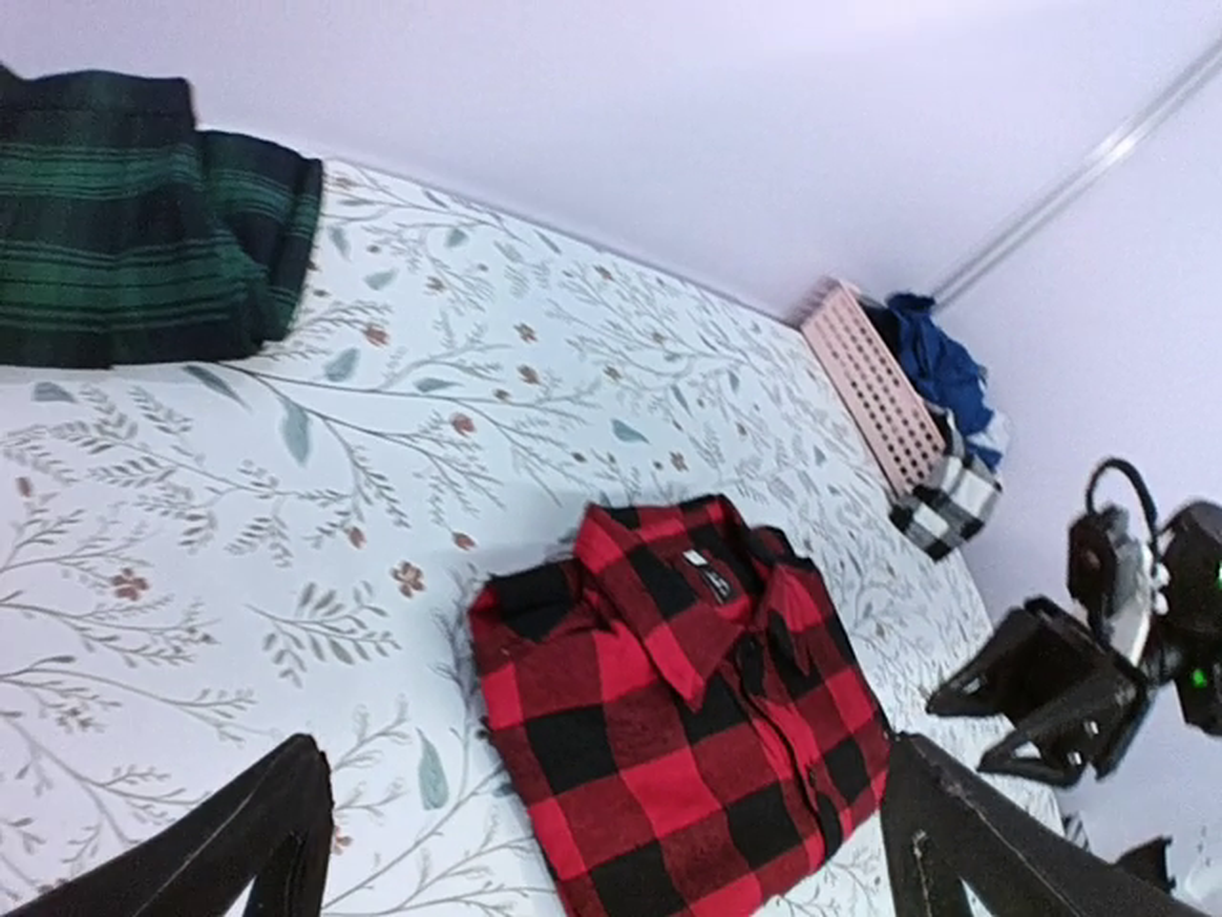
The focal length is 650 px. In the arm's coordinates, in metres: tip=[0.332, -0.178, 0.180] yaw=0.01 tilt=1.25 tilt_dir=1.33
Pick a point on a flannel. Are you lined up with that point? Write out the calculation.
Flannel: pixel (690, 730)
Spot straight below the gripper: (325, 834)
Error right in the image ≈ 0.157 m
Error up in the image ≈ 0.069 m
Image right, in the arm's axes = (cos(yaw), sin(yaw)) = (cos(0.01), sin(0.01)) = (1.000, 0.010)
Image up, in the arm's axes = (-sin(yaw), cos(yaw)) = (-0.010, 1.000)
Move = error right × image right + error up × image up = 0.157 × (1.000, 0.010) + 0.069 × (-0.010, 1.000) = (0.156, 0.071) m
New position = tip + move = (0.332, -0.178) + (0.156, 0.071) = (0.488, -0.107) m
Distance to move = √(0.156² + 0.071²) = 0.171 m
Lined up (within 0.02 m)? 0.171 ≥ 0.02, so no
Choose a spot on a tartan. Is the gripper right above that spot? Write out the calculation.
Tartan: pixel (159, 237)
Spot straight below the gripper: (325, 834)
Error right in the image ≈ -0.156 m
Error up in the image ≈ 0.205 m
Image right, in the arm's axes = (cos(yaw), sin(yaw)) = (cos(0.01), sin(0.01)) = (1.000, 0.010)
Image up, in the arm's axes = (-sin(yaw), cos(yaw)) = (-0.010, 1.000)
Move = error right × image right + error up × image up = -0.156 × (1.000, 0.010) + 0.205 × (-0.010, 1.000) = (-0.158, 0.203) m
New position = tip + move = (0.332, -0.178) + (-0.158, 0.203) = (0.174, 0.025) m
Distance to move = √((-0.158)² + 0.203²) = 0.257 m
Lined up (within 0.02 m)? 0.257 ≥ 0.02, so no
